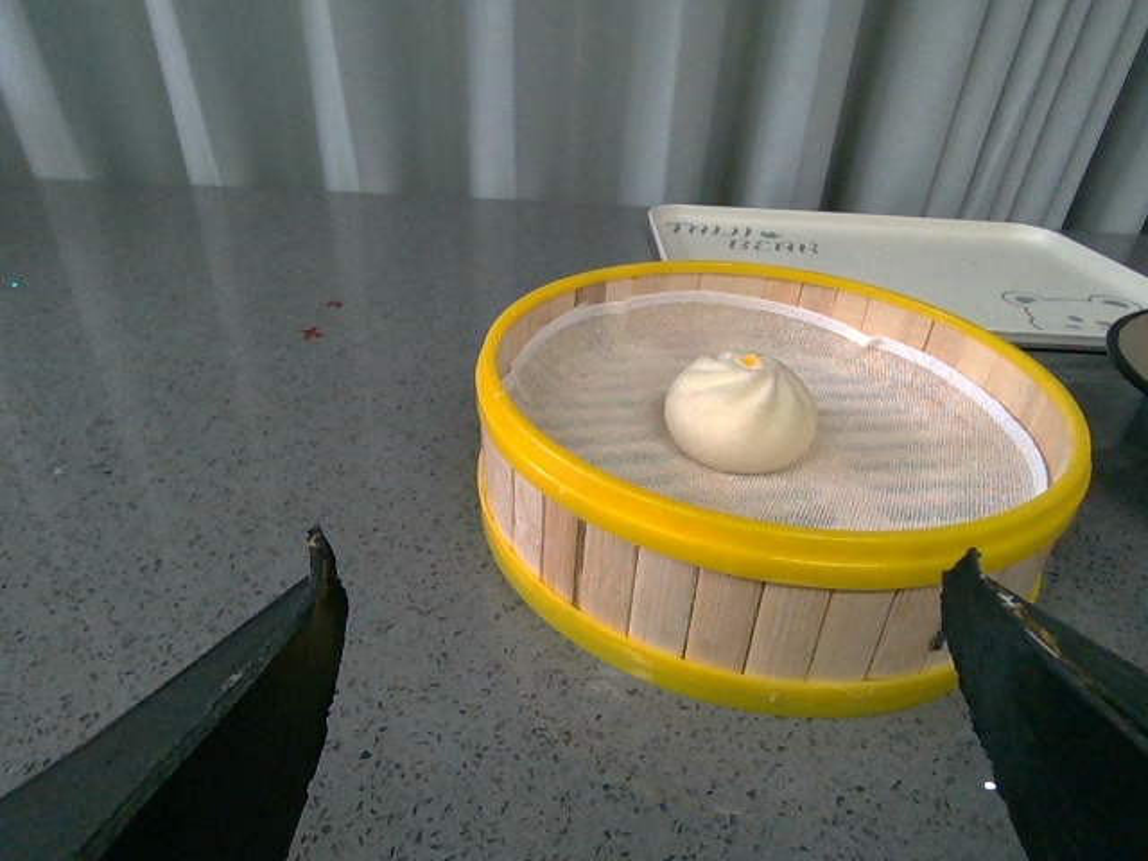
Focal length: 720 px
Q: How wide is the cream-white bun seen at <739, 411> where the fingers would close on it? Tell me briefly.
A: roughly 5.7 centimetres
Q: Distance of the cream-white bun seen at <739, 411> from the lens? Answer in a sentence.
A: The cream-white bun seen at <739, 411> sits about 25.8 centimetres away.
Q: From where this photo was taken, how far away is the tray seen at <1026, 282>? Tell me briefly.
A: Somewhere near 57.5 centimetres.
